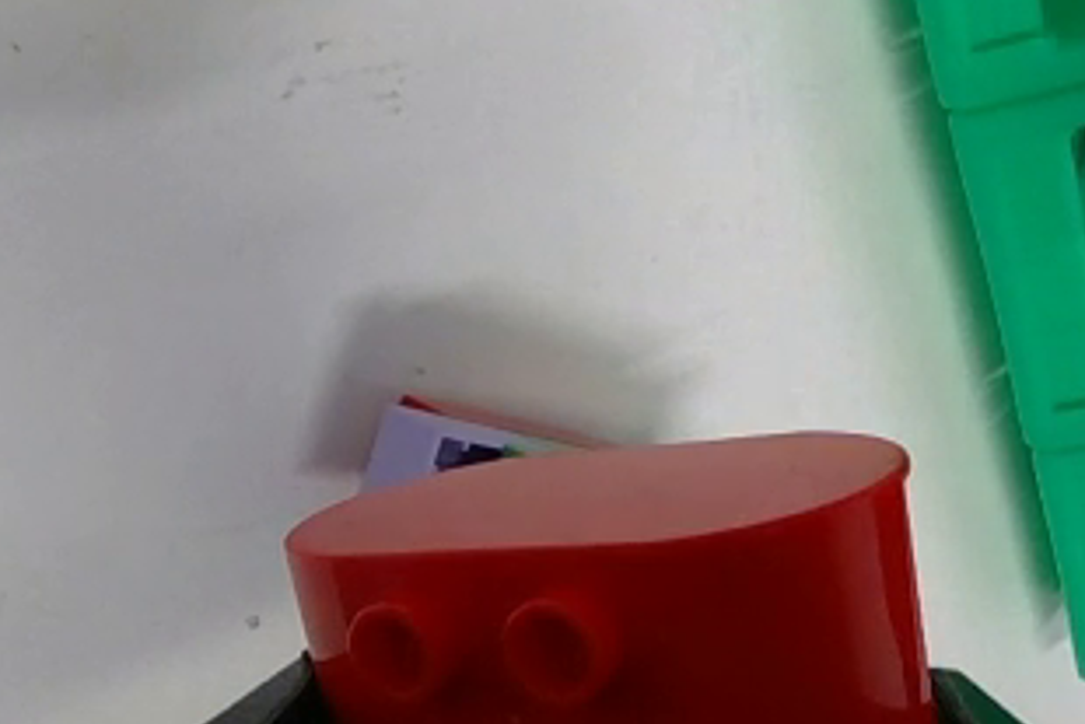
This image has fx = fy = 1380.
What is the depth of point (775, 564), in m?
0.114
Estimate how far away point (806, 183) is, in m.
0.362
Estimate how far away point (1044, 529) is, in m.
0.501
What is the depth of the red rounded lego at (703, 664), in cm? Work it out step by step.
Physical size ≈ 5.4 cm
Edge pixels: (334, 705), (922, 641)
Size in the image = √((922 - 334)² + (705 - 641)²) = 591 px
Distance = focal length × physical size / size in the image = 1380 × 5.4 / 591 = 12.6 cm
